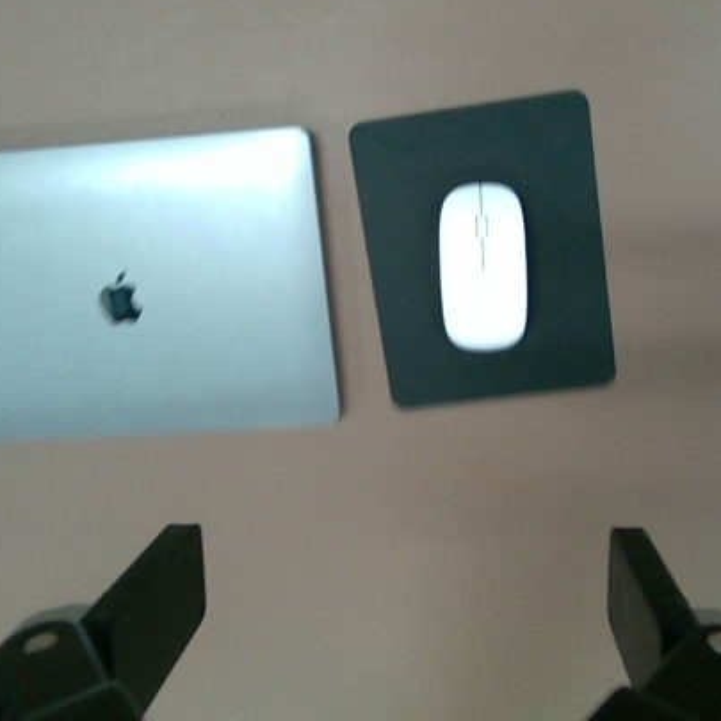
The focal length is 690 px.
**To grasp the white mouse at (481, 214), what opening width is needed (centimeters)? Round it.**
6 cm

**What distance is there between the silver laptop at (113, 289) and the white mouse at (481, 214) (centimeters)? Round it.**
27 cm

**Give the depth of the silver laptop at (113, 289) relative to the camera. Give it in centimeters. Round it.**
50 cm

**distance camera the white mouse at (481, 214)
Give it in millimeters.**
464 mm

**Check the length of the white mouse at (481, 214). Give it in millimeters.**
116 mm

